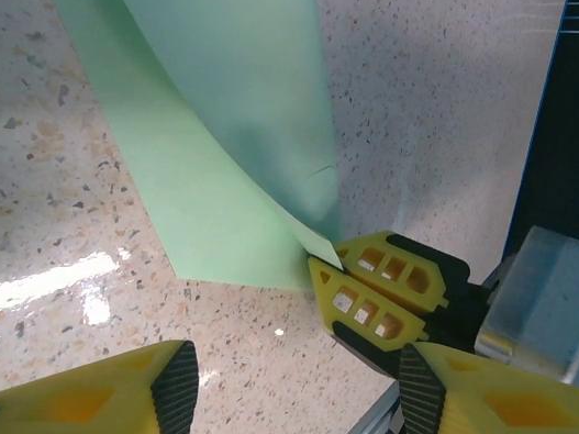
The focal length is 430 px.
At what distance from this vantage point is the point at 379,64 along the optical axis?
0.718ft

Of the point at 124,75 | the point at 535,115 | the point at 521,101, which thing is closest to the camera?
the point at 124,75

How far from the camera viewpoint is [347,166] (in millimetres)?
221

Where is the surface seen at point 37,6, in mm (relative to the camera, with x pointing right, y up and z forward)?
(-57, 48, 95)

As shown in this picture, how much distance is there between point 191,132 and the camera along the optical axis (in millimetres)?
138

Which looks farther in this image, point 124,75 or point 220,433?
point 220,433

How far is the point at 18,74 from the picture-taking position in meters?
0.096

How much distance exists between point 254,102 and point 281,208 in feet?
0.151

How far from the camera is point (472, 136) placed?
14.93 inches

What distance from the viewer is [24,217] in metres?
0.106

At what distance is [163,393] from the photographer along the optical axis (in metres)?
0.072

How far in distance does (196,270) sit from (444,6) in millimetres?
224

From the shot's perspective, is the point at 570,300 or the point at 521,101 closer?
the point at 570,300

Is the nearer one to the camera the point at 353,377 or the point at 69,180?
the point at 69,180

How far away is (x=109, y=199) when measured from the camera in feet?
0.402

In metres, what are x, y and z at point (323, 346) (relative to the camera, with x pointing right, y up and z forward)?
(0.020, -0.077, 0.255)

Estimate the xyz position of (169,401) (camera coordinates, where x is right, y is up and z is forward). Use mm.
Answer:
(-21, -32, 76)

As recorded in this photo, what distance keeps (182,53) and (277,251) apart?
0.314 ft

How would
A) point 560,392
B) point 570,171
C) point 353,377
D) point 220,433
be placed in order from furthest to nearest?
1. point 570,171
2. point 353,377
3. point 220,433
4. point 560,392

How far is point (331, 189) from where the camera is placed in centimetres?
21.5

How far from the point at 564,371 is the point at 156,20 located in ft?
0.462

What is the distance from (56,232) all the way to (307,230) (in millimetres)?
102

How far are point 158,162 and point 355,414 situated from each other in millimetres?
277
